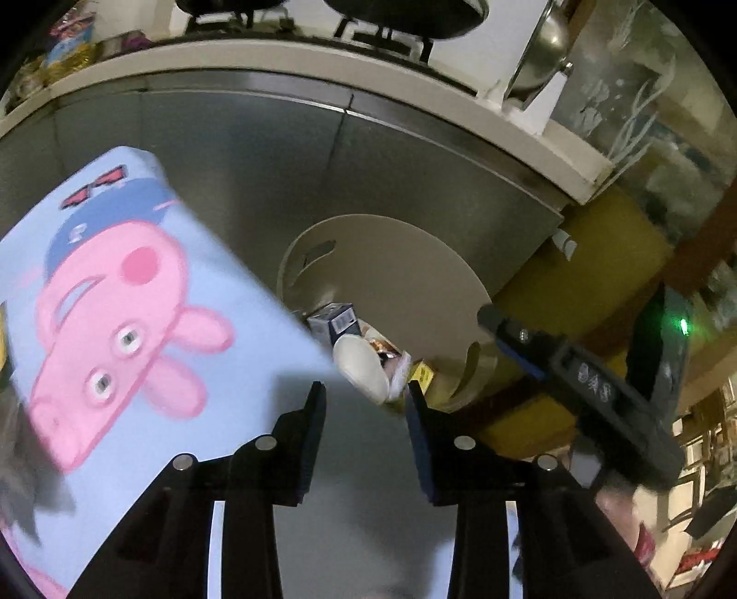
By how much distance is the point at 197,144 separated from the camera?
0.34m

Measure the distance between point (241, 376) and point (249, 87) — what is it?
0.38 meters

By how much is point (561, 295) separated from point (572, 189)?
0.577 feet

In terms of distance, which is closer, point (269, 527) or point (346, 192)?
point (269, 527)

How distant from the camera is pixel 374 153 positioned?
1.112 feet

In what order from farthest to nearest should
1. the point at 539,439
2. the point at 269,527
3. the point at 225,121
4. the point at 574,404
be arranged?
the point at 539,439 > the point at 225,121 > the point at 574,404 > the point at 269,527

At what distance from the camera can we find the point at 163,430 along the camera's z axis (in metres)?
0.11

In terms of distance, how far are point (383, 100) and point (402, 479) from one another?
387mm

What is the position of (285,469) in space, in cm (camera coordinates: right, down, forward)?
(-2.2, 4.2, 6.8)

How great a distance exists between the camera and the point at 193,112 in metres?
0.29

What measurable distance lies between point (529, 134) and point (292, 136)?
1.051 feet

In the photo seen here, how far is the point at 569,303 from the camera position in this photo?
1.200 feet

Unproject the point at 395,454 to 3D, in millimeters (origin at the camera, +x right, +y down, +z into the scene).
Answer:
(18, 80, 150)

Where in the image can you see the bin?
(392, 258)

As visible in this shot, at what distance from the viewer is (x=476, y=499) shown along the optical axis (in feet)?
0.18

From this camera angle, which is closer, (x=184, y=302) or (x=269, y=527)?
(x=269, y=527)

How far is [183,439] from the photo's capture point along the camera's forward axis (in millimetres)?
115

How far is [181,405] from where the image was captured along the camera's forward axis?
0.405ft
